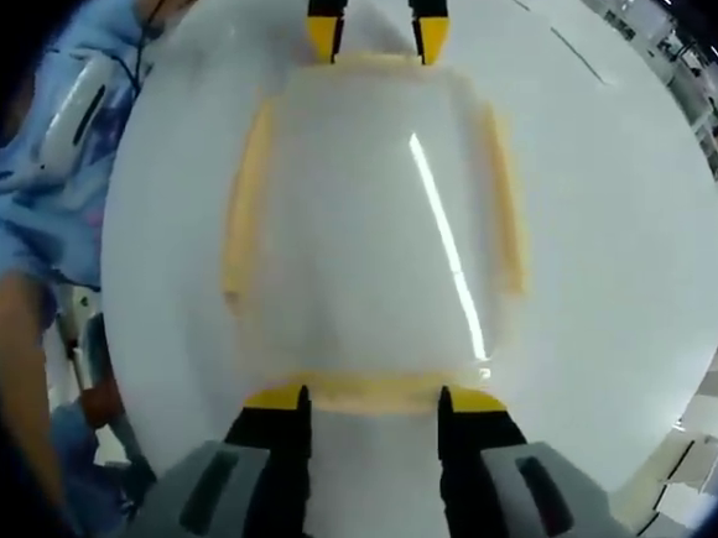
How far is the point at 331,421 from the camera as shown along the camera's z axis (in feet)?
0.386

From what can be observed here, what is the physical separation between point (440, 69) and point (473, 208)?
0.392 ft

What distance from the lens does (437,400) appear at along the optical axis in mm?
117

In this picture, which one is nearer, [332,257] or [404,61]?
[332,257]

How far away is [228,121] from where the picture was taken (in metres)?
0.150

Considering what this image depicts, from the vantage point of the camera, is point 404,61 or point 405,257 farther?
point 404,61

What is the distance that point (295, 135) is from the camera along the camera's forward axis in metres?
0.143

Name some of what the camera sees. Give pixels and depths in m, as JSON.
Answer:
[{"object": "lid", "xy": [368, 222], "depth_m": 0.131}]

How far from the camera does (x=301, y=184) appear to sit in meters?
0.137

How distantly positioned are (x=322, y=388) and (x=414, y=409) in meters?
0.048

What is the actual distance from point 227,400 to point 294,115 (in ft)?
0.588

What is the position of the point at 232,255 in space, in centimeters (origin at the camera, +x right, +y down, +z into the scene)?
(-7.1, -0.8, 13.4)

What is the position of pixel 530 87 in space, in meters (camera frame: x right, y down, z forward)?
(0.140, -0.155, 0.142)

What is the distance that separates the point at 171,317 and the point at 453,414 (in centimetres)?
16.3

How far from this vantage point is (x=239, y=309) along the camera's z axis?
0.423 feet

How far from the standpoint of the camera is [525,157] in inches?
5.19

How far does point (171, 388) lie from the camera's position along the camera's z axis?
0.125m
